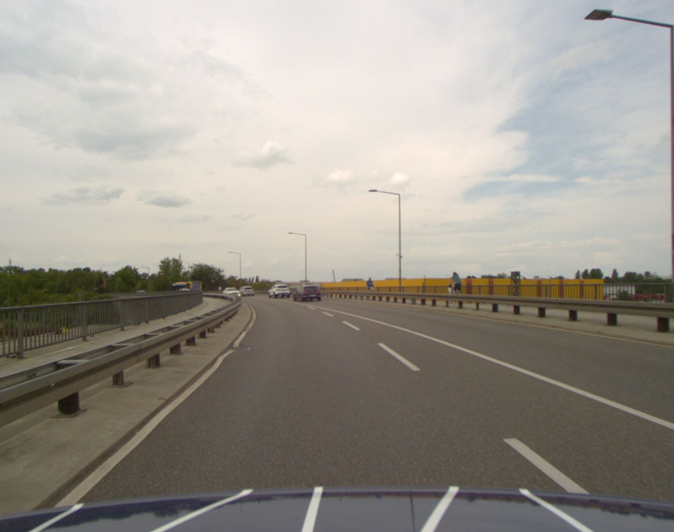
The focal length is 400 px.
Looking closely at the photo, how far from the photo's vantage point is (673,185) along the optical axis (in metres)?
12.0

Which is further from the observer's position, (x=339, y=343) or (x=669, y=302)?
(x=669, y=302)

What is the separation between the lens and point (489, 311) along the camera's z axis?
1719 centimetres

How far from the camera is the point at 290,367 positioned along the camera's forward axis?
7804 millimetres

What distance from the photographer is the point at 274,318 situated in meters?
19.1

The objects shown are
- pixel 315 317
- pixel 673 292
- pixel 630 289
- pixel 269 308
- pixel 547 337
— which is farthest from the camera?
pixel 269 308

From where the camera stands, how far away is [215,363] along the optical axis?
8423 mm

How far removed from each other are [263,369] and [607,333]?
834 centimetres

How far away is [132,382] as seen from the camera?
6.44 meters

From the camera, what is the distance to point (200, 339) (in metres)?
10.8

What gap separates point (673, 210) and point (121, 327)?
54.2 ft

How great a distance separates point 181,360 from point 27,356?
2.86 meters

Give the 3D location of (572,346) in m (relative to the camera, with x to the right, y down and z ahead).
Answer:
(5.22, 1.80, 9.08)

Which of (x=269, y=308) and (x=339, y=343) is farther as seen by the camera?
(x=269, y=308)

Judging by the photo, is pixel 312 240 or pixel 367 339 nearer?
pixel 367 339

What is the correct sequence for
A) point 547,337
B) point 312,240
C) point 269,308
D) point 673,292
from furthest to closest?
point 312,240 → point 269,308 → point 673,292 → point 547,337

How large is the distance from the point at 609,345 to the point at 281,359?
7119 mm

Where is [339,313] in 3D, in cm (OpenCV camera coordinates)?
(4, 251, 2071)

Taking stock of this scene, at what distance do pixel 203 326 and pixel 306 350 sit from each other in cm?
256

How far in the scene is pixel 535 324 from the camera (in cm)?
1234

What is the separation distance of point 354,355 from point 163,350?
408cm

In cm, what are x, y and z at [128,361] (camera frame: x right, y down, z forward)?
(-283, 129, 519)

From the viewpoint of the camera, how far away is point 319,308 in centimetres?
2548
